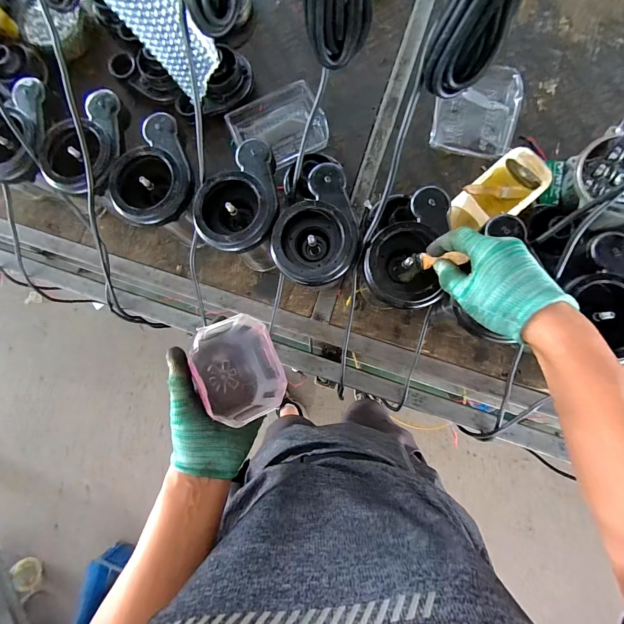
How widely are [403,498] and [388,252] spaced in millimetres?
304

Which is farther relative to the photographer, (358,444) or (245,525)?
(358,444)

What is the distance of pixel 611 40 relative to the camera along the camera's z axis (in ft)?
2.03

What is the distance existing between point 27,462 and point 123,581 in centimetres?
159.0

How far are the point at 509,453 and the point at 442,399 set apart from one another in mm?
963

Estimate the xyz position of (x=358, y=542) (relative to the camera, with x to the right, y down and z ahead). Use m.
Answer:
(0.039, 0.193, 0.273)

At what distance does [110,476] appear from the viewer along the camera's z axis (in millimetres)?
1481

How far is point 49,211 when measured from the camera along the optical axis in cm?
69.9

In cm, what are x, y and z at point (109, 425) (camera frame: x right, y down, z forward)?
(-91.0, 51.1, 146.6)

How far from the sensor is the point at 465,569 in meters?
0.23

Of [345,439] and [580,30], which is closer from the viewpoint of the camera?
[345,439]

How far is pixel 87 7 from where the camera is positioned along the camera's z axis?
70.5 centimetres

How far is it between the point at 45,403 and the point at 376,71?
1822 millimetres

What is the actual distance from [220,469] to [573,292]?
0.48m

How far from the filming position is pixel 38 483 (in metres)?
1.40

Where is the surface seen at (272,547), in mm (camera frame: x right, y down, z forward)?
(-34, 198, 274)

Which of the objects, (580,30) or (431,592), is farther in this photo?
(580,30)

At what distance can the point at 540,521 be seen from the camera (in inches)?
48.01

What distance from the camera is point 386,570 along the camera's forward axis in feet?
0.78

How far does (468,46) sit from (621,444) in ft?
1.17

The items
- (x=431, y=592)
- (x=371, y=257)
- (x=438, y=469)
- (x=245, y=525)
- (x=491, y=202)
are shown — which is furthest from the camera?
(x=438, y=469)

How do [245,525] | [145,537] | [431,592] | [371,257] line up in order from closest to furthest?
[431,592] < [245,525] < [145,537] < [371,257]

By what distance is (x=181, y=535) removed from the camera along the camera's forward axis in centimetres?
33.1
